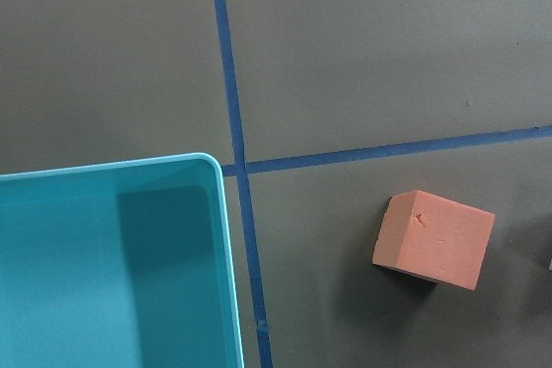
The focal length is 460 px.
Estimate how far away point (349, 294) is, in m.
0.403
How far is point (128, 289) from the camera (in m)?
0.395
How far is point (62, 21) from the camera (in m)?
0.400
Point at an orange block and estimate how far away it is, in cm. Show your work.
Location: (434, 237)
Endpoints: (382, 222), (484, 253)
Apparent size = √((484 - 382)² + (253 - 222)²) = 107 px
Actual size ≈ 8.1 cm
Depth = focal length × actual size / apparent size = 460 × 8.1 / 107 = 34.8 cm
